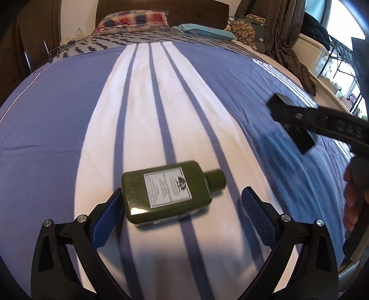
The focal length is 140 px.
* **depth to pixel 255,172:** 144 mm.
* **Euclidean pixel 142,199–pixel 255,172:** 120 mm.
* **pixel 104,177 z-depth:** 118 mm.
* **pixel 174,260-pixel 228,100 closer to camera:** Pixel 174,260.
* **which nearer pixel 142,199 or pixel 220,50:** Pixel 142,199.
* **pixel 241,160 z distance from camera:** 153 mm.
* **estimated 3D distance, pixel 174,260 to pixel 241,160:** 123 mm.
